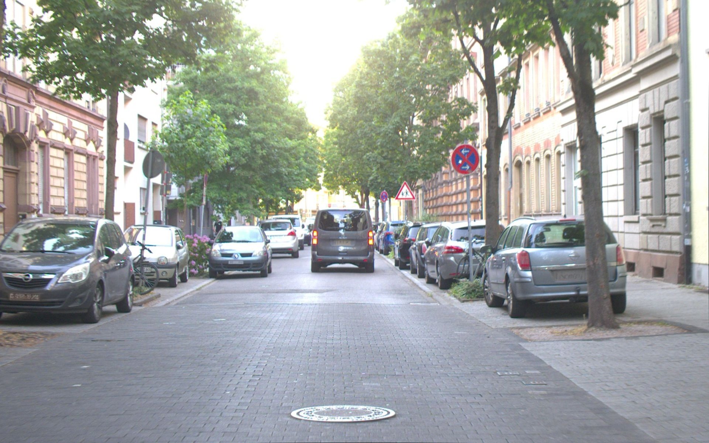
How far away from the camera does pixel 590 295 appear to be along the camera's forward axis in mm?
17740

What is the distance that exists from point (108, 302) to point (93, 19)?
6.42m

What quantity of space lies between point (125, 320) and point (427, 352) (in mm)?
6808

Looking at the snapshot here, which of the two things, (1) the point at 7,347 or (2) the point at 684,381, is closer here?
(2) the point at 684,381

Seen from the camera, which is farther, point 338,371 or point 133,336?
point 133,336

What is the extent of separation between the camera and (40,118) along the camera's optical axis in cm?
3335

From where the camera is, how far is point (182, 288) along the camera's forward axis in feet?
94.6

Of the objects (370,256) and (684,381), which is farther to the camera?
(370,256)

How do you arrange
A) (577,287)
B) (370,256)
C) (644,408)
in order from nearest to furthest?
(644,408), (577,287), (370,256)

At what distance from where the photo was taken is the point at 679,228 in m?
25.0

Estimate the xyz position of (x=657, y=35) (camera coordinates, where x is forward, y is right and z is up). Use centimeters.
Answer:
(2666, 644, 379)

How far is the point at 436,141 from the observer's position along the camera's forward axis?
49.4 m

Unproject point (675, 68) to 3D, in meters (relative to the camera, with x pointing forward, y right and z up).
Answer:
(25.34, 6.49, 2.96)

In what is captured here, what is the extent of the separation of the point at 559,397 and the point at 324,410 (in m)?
2.17

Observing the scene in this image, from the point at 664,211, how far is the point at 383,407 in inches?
699

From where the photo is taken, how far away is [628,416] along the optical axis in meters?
9.50

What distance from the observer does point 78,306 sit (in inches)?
711

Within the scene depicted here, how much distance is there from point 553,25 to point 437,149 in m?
33.6

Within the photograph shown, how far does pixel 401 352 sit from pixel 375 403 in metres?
3.78

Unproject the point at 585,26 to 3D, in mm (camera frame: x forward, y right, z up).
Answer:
(14819, 2727, 2213)

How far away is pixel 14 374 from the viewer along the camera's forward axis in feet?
40.0

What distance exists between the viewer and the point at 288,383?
36.4 ft

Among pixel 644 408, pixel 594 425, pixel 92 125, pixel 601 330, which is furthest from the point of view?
pixel 92 125
